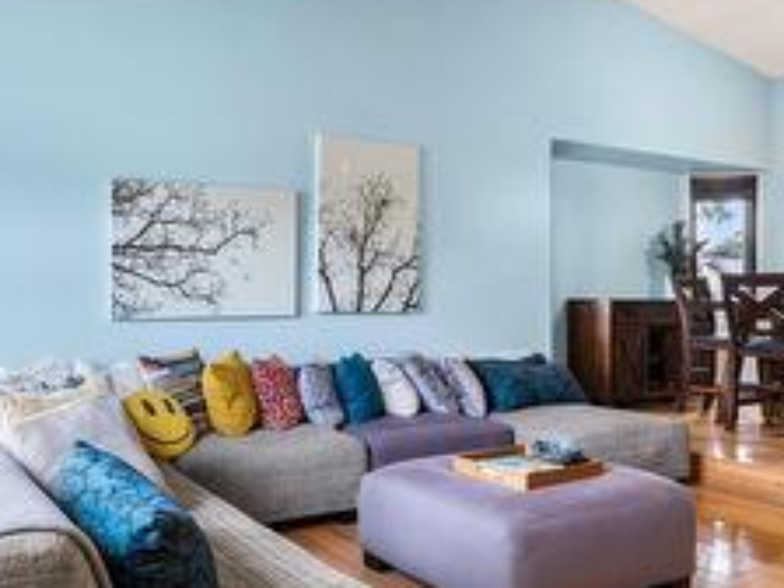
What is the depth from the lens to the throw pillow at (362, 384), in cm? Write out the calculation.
Edge pixels: (347, 355), (368, 422)
True size across the line of sight ≈ 37.1 cm
Size in pixels = √((368 - 347)² + (422 - 355)²) = 70 px
Focal length ≈ 820 px
Distance = focal length × true size / size in pixels = 820 × 37.1 / 70 = 434.6 cm
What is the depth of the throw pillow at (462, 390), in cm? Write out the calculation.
Edge pixels: (452, 356), (479, 417)
True size across the line of sight ≈ 38.2 cm
Size in pixels = √((479 - 452)² + (417 - 356)²) = 67 px
Distance = focal length × true size / size in pixels = 820 × 38.2 / 67 = 467.5 cm
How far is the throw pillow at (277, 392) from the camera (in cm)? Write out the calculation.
Edge pixels: (269, 355), (283, 429)
True size across the line of sight ≈ 38.2 cm
Size in pixels = √((283 - 269)² + (429 - 355)²) = 75 px
Distance = focal length × true size / size in pixels = 820 × 38.2 / 75 = 417.7 cm
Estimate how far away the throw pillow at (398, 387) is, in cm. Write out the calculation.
Edge pixels: (387, 358), (406, 418)
True size across the line of sight ≈ 34.4 cm
Size in pixels = √((406 - 387)² + (418 - 358)²) = 63 px
Distance = focal length × true size / size in pixels = 820 × 34.4 / 63 = 447.7 cm
